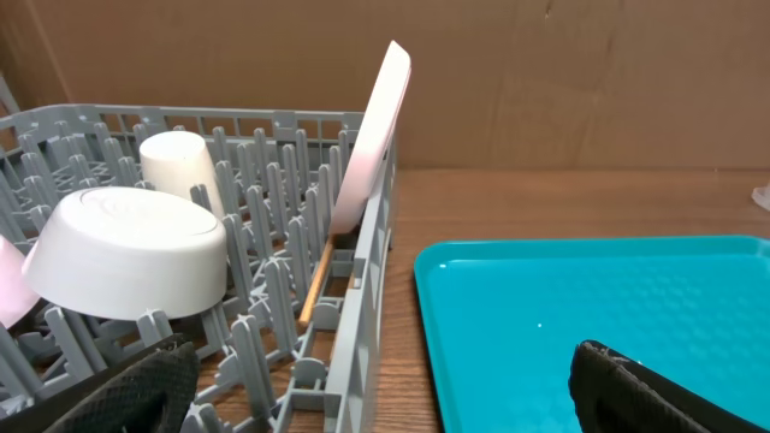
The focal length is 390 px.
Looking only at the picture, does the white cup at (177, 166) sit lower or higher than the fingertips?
higher
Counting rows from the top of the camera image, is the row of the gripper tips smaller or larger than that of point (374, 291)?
larger
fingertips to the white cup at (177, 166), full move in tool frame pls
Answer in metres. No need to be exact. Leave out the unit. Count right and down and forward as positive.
[-0.19, 0.04, 0.27]
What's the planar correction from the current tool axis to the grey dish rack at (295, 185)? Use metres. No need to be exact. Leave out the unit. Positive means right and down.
[-0.11, 0.11]
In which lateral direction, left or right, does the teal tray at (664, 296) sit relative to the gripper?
right
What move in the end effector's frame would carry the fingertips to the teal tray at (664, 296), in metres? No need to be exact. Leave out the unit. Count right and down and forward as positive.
[0.26, 0.15, 0.22]
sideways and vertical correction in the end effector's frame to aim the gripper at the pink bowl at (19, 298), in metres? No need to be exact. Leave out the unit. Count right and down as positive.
[-0.24, 0.09]
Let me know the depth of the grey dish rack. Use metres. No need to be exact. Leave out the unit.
0.48
